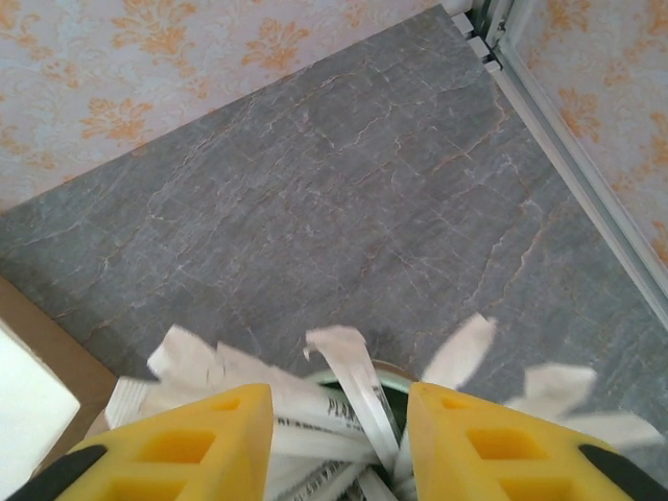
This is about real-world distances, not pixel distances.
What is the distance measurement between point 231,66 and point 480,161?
21.7 centimetres

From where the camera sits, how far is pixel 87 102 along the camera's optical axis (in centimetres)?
30.2

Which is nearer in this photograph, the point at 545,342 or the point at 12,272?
the point at 545,342

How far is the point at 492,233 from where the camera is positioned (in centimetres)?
31.5

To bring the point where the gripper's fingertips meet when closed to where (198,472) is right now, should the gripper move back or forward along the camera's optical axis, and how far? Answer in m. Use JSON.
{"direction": "back", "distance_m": 0.036}

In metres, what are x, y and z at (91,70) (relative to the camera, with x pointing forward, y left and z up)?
(0.280, 0.171, 0.123)

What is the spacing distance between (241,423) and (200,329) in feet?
0.871

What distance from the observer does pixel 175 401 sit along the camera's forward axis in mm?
103

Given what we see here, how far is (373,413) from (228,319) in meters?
0.201

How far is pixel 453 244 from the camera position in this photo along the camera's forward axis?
31.5cm

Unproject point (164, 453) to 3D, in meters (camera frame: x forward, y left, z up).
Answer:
(0.070, 0.030, -0.036)

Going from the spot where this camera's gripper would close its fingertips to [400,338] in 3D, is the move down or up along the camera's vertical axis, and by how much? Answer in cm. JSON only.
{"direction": "down", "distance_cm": 3.3}

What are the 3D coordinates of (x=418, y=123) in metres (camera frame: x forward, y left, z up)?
(0.342, -0.067, 0.104)

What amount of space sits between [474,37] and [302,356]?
1.072 ft

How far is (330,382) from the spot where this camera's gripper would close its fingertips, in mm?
61

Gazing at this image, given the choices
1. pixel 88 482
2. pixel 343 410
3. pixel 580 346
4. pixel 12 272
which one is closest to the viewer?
pixel 88 482

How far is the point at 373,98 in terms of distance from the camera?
0.352m

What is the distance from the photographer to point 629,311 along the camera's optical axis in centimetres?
29.3

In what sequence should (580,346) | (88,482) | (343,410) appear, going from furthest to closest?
1. (580,346)
2. (343,410)
3. (88,482)

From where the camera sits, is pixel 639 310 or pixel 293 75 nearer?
pixel 639 310

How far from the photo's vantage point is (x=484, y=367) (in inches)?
11.51

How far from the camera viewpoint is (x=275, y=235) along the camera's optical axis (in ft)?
1.083

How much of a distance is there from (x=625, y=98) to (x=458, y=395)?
1.081 ft

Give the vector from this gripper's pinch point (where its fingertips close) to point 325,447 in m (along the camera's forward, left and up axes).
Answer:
(0.064, 0.005, -0.042)

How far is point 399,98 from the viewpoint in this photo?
0.350m

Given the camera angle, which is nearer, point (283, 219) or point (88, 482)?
point (88, 482)

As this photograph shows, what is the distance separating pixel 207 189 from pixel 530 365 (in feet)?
0.945
